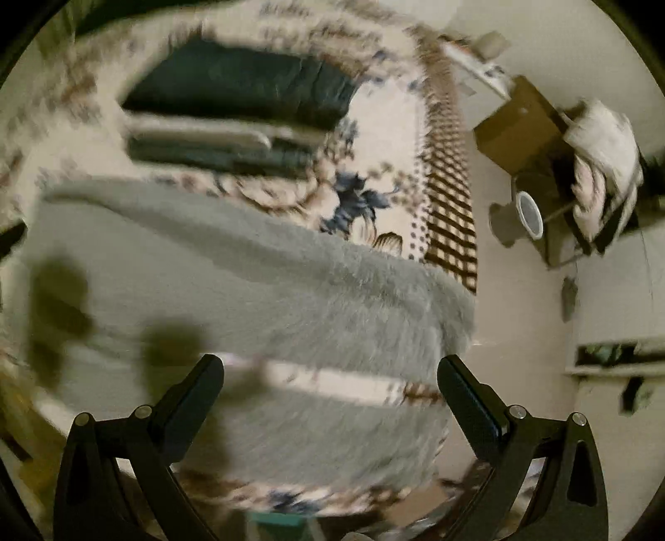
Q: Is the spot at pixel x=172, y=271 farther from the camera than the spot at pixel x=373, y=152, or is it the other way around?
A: the spot at pixel x=373, y=152
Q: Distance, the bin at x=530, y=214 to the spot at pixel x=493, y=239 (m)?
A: 0.257 m
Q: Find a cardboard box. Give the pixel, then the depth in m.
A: x=520, y=125, 1.002 m
